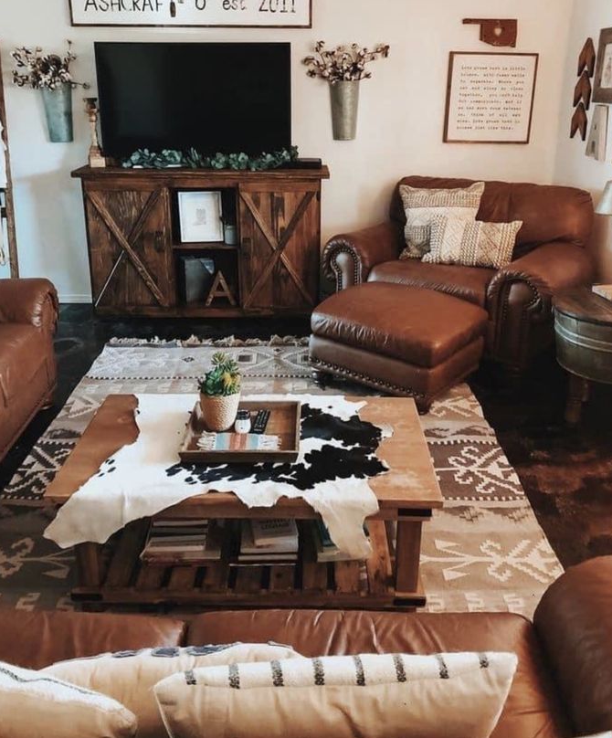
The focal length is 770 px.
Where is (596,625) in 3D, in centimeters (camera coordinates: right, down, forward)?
(55, 48, 146)

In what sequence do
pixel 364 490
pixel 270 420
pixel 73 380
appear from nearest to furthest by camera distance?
pixel 364 490 → pixel 270 420 → pixel 73 380

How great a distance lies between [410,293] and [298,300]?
3.75ft

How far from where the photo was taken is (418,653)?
156 centimetres

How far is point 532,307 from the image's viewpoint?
12.5 feet

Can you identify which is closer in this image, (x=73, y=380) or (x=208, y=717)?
(x=208, y=717)

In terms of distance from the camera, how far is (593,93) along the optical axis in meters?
4.46

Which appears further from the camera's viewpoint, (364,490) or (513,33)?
(513,33)

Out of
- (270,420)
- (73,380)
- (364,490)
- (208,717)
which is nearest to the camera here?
(208,717)

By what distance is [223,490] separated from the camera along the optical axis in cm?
219

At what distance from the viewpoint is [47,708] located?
1.09m

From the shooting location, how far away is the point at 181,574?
7.77 feet

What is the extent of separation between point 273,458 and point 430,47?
11.6 ft

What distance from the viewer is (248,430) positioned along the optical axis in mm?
2475

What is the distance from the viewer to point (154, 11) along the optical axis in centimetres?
474

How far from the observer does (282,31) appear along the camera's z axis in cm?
482

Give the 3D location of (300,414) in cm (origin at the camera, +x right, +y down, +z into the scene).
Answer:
(-2, 15, 262)

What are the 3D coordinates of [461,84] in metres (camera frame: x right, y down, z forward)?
(0.99, -1.80, 4.93)

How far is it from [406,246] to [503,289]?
0.95m

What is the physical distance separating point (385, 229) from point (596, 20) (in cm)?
164

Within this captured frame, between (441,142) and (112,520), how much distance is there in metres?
3.75

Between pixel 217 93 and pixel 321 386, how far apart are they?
2.05 m

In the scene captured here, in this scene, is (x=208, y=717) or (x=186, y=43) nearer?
(x=208, y=717)
